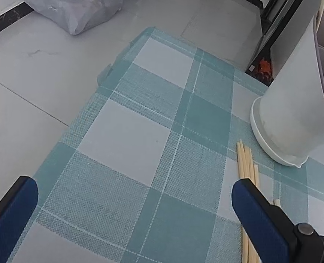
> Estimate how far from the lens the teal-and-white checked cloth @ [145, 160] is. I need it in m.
Depth: 0.218 metres.
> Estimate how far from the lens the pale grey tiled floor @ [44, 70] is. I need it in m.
Depth: 0.750 metres.
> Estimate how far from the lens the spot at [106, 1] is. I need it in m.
Depth: 0.955 metres.
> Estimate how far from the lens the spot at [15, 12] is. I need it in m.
Depth: 0.802 metres.
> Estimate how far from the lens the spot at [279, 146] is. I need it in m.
Depth: 0.260 metres.
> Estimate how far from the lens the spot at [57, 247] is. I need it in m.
Depth: 0.148 metres.
